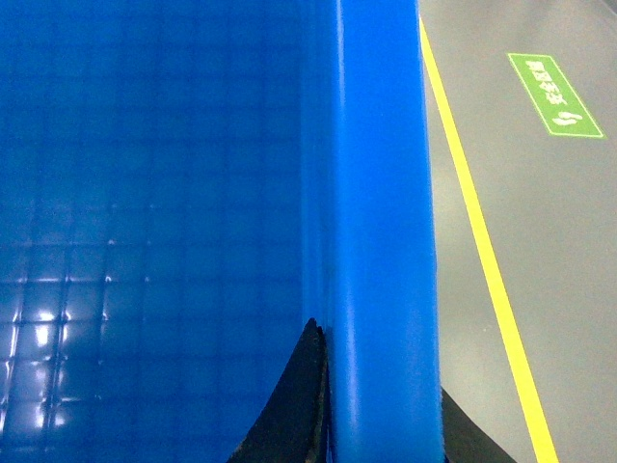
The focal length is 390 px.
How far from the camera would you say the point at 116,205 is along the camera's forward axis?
0.220 meters

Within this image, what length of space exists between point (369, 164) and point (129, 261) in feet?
0.612

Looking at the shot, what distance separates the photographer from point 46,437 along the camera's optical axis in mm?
197

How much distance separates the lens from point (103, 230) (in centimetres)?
21.7

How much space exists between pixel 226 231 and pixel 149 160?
0.063m

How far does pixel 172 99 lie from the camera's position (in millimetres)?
232

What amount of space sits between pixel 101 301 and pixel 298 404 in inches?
7.28

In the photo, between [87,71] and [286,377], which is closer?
[286,377]

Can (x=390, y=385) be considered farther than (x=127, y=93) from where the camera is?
No

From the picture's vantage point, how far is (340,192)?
66 mm

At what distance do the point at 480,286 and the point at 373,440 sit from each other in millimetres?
1345

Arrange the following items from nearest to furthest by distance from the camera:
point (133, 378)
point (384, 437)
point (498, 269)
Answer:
point (384, 437), point (133, 378), point (498, 269)

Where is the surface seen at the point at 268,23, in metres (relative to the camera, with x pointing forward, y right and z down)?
(0.238, -0.029, -0.134)

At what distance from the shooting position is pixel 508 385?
3.772 ft

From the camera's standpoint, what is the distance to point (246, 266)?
21.5cm

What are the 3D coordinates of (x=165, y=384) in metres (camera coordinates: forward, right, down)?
(0.202, -0.079, 0.077)

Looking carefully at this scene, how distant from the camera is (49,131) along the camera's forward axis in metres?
0.225

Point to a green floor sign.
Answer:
(556, 95)
